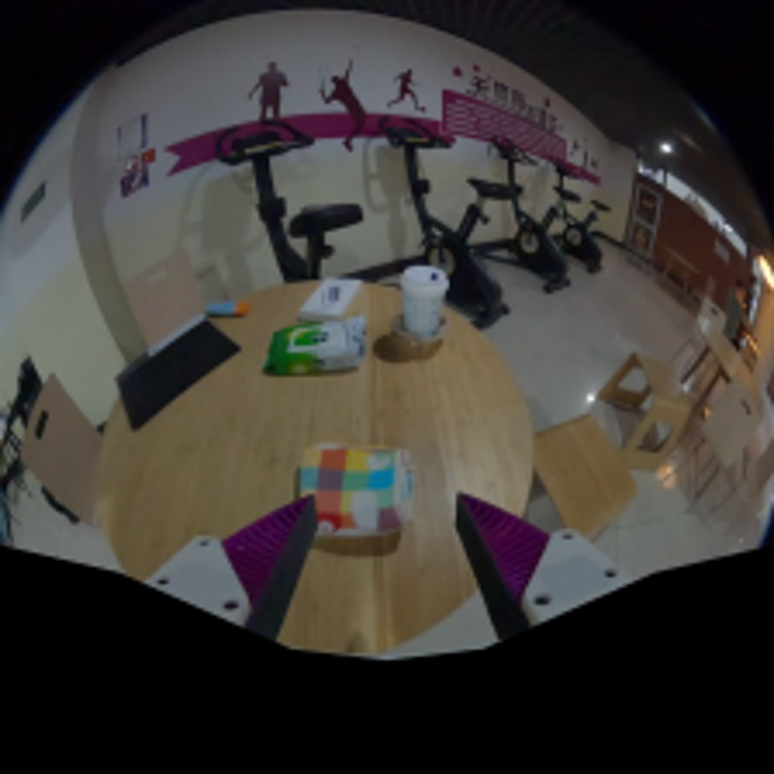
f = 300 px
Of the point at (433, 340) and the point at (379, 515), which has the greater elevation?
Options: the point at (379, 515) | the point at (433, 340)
the point at (379, 515)
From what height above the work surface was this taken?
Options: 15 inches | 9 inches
15 inches
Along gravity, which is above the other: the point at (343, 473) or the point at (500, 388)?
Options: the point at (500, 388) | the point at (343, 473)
the point at (343, 473)
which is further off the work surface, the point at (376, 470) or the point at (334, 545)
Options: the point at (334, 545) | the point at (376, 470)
the point at (376, 470)
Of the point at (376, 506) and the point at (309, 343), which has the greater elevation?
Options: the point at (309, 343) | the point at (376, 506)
the point at (376, 506)
